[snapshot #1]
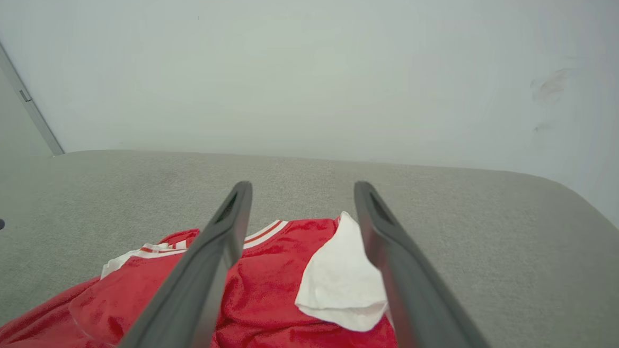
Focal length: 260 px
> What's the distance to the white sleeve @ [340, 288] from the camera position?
22.4 cm
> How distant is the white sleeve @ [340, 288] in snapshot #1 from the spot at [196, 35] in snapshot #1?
61.1 cm
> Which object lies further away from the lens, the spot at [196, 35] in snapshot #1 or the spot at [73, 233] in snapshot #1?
the spot at [196, 35] in snapshot #1
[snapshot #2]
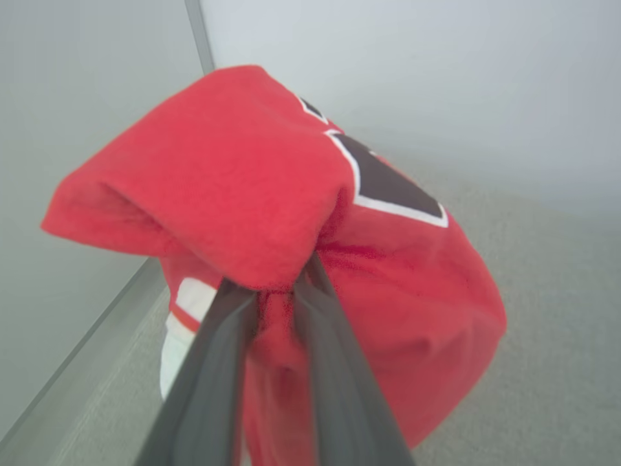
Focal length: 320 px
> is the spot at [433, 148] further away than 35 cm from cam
yes
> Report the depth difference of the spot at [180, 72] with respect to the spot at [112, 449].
28.4 cm
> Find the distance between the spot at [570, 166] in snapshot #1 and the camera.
59.2 cm
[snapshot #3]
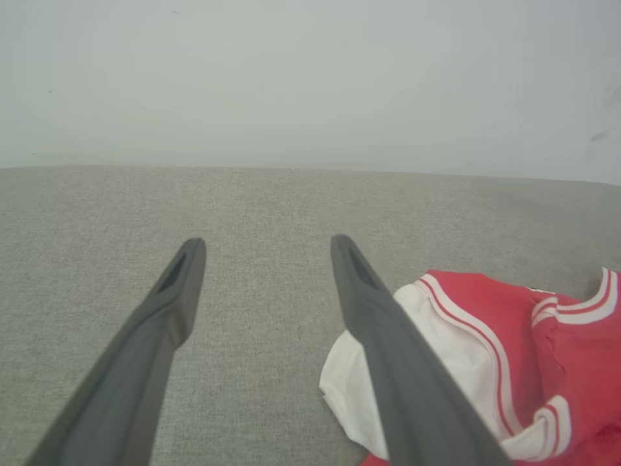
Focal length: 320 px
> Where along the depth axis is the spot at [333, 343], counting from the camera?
22.1 cm
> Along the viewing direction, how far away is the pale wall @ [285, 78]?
50.3 cm
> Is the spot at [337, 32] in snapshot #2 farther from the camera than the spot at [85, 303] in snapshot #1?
yes
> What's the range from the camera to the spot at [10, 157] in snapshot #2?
31.9 cm
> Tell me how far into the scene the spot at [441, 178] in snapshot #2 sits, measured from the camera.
35.2 cm
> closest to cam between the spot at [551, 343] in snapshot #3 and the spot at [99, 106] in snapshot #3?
the spot at [551, 343] in snapshot #3
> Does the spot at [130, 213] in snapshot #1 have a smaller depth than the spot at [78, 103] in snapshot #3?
yes
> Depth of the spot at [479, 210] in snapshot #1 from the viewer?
36.0 cm
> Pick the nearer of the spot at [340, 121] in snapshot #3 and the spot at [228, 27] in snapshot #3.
the spot at [228, 27] in snapshot #3
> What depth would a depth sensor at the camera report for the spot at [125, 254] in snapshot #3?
25.6 cm
